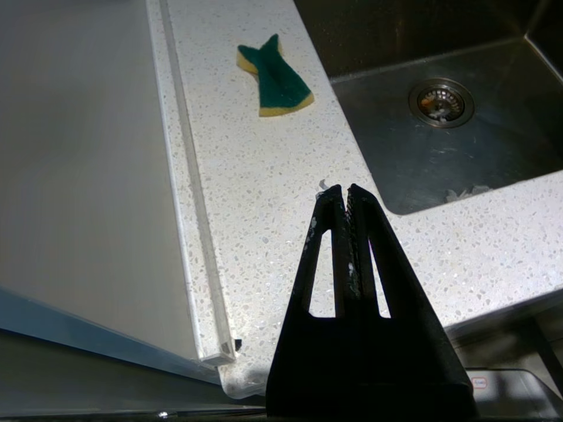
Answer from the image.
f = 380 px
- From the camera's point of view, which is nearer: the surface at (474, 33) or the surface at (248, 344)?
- the surface at (248, 344)
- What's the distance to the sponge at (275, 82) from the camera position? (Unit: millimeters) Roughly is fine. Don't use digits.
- three hundred seventy-seven millimetres
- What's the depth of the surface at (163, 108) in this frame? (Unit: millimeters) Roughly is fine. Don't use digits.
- three hundred sixteen millimetres
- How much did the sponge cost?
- I can't tell what the sponge cost from the photo.
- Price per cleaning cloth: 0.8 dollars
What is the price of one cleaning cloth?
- 0.8 dollars
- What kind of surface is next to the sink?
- It is a pale, speckled countertop.
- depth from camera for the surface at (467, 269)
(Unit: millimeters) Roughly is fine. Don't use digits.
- two hundred seventy-eight millimetres
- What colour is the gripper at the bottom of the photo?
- The gripper is black.
